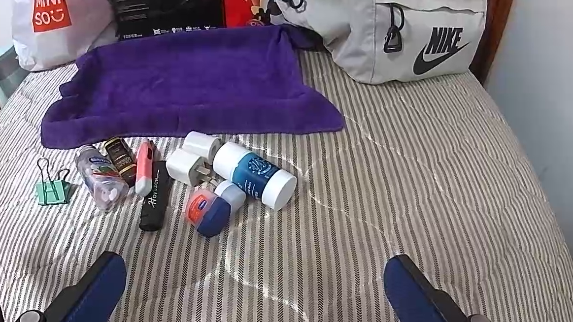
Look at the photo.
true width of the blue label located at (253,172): 3.2 cm
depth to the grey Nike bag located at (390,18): 32.8 cm
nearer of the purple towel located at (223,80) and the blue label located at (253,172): The blue label
